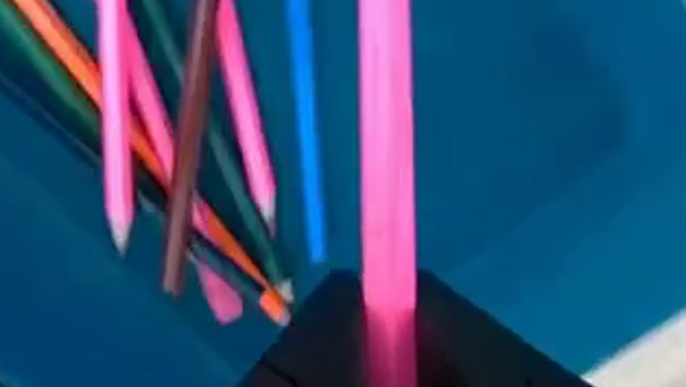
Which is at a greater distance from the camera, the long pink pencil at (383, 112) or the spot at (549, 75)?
The spot at (549, 75).
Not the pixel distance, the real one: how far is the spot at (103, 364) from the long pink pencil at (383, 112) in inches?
6.7 inches.
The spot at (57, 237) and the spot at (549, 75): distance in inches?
6.7 inches.
